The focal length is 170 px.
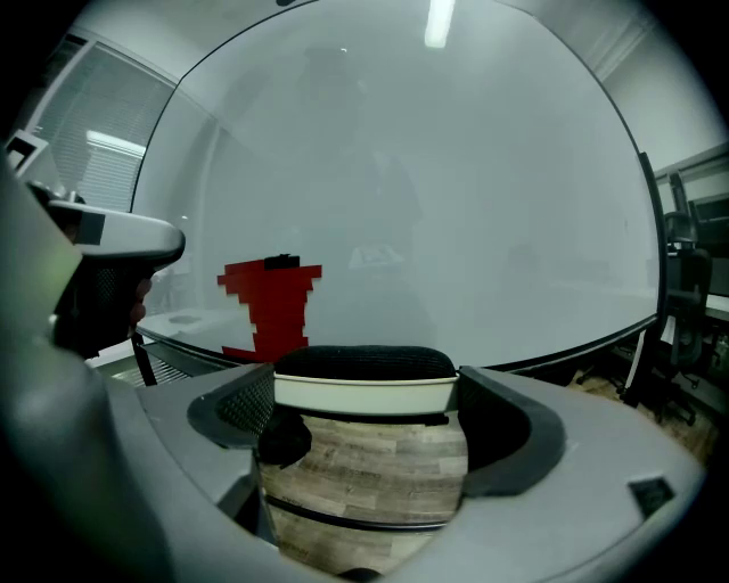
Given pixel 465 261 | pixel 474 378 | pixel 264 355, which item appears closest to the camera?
pixel 474 378

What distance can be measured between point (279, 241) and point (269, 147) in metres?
0.101

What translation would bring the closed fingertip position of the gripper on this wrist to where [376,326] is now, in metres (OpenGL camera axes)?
(0.015, 0.025, -0.018)

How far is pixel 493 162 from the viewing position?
0.100 meters

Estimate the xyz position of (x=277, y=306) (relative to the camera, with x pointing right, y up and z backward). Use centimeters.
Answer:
(-7.4, -1.6, -13.6)

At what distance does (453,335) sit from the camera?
117 millimetres

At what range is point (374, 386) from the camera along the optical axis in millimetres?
74

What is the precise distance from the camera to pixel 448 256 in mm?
113

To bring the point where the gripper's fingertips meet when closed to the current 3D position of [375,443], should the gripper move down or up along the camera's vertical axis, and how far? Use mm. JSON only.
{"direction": "down", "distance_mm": 735}

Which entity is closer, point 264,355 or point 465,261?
point 465,261

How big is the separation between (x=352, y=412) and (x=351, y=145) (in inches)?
7.15

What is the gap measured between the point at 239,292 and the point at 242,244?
0.045m

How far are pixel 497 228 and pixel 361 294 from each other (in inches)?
4.47

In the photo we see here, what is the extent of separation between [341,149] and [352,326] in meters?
0.142

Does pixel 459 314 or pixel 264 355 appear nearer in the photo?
pixel 459 314

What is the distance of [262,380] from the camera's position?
68 mm

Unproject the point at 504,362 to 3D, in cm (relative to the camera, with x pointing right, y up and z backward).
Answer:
(11.3, -6.1, -11.2)

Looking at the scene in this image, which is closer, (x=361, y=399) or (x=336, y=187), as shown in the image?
(x=361, y=399)

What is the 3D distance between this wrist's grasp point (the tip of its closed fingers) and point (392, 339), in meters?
0.035

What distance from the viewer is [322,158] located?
12.0 cm

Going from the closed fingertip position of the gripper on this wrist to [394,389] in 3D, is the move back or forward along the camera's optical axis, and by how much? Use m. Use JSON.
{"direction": "back", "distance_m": 0.034}

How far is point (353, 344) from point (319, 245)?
0.080 meters

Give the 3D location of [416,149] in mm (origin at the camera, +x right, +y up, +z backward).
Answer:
(39, 107, -109)

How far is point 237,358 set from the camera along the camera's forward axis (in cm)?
14.8

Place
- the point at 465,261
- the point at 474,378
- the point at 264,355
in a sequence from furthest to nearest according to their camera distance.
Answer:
the point at 264,355
the point at 465,261
the point at 474,378

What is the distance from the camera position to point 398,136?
0.110 metres

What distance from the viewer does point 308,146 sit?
12.1 cm
